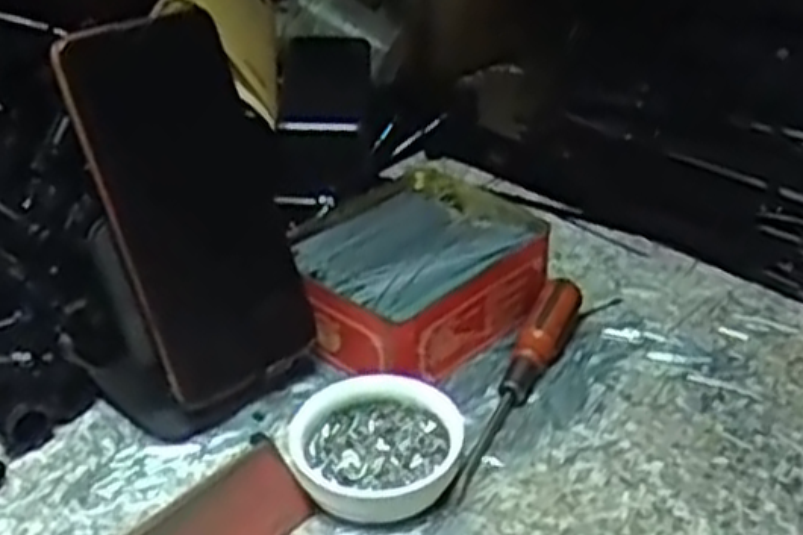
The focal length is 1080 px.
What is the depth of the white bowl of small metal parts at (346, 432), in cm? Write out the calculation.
Opposite edges: (288, 446), (464, 446)
Physical size parallel to the image plane ~ 7.6 cm
Size in the image = 464 - 288 = 176 px
Distance from the camera = focal length * physical size / size in the image = 1080 * 7.6 / 176 = 46.6 cm
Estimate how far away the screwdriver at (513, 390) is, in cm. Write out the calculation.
Opposite edges: (576, 284), (448, 500)
Physical size parallel to the image plane ~ 11.8 cm
Size in the image = sqrt((576 - 448)**2 + (500 - 284)**2) = 251 px
Distance from the camera = focal length * physical size / size in the image = 1080 * 11.8 / 251 = 50.8 cm
